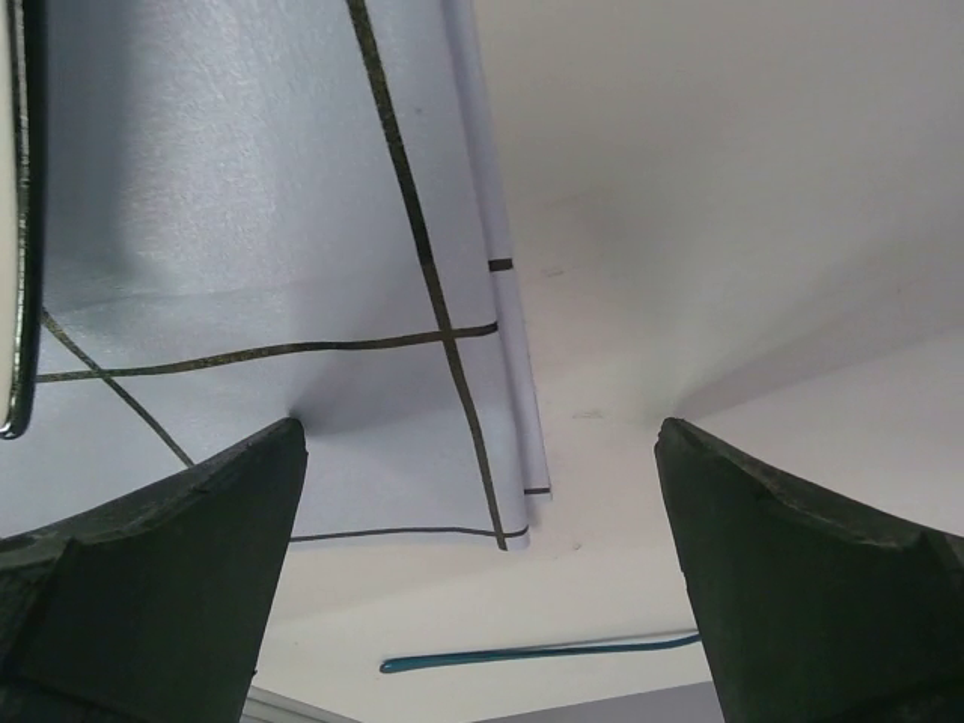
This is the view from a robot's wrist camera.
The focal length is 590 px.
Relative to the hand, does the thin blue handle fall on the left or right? From the hand's current position, the thin blue handle is to the right.
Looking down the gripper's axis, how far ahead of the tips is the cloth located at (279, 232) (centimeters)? Counting only the direction the gripper points, the cloth is ahead of the jaw tips by 1.0 centimeters.
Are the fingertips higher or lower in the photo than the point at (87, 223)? In the photo, the fingertips appear lower than the point at (87, 223).
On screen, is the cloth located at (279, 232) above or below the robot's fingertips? In the photo, the cloth located at (279, 232) is above the robot's fingertips.
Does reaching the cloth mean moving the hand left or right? Relative to the end effector, the cloth falls on the left.
